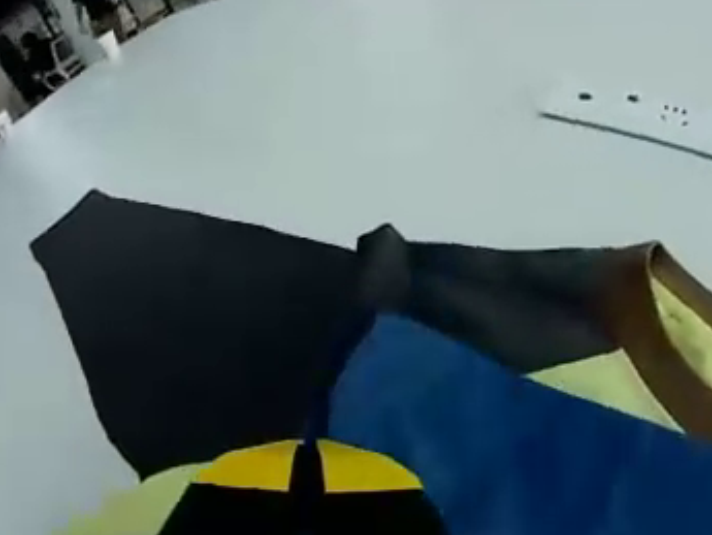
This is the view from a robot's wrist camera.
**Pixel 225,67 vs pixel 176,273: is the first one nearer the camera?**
No.

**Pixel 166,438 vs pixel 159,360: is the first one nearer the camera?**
Yes.

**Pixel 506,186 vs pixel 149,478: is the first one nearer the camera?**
No.

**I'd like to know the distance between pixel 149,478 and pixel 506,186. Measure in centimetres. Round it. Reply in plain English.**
21 cm

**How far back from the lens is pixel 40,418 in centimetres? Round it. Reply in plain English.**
Around 19 cm.

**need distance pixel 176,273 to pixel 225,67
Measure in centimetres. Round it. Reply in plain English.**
About 39 cm, straight-line.

